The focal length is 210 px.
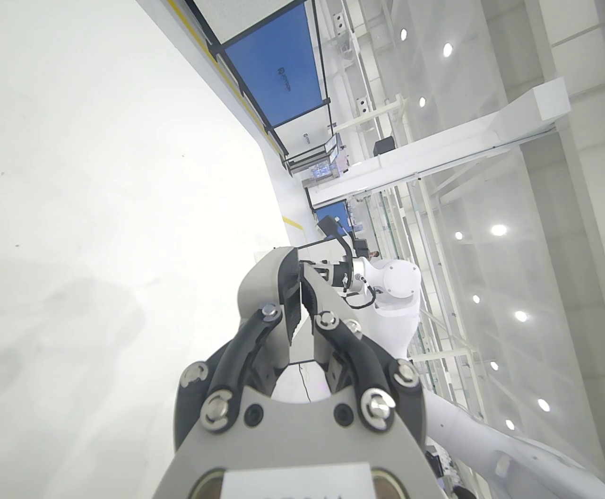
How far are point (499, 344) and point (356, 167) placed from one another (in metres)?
3.685

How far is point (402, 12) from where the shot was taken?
137.44 inches

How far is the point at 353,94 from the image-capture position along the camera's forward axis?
149.22 inches

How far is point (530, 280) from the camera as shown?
2764mm

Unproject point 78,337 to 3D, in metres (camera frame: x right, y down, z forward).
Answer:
(-0.144, 0.055, 0.140)

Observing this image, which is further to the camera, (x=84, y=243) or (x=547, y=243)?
(x=547, y=243)

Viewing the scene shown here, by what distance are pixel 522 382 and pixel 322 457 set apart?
16.591 ft

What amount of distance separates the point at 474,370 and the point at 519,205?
121.76 inches

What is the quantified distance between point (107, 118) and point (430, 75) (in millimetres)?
4691

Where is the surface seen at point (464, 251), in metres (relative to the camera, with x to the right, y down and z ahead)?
(2.910, -0.046, 3.664)

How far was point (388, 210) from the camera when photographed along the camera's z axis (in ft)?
14.360

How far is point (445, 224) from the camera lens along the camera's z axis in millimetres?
3905

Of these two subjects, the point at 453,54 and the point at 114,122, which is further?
the point at 453,54

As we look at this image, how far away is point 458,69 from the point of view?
9.535 ft

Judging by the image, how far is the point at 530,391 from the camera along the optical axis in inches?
123.03

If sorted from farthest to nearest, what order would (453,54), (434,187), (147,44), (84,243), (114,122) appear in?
(434,187)
(453,54)
(147,44)
(114,122)
(84,243)

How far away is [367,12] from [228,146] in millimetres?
5482

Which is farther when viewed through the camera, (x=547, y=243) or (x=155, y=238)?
(x=547, y=243)

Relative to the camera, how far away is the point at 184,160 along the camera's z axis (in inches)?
11.54

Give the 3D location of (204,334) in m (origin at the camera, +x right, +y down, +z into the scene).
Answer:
(-0.110, 0.097, 0.252)

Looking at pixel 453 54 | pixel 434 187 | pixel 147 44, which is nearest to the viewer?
pixel 147 44

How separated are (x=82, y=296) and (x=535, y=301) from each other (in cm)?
423.5

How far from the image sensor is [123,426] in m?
0.153
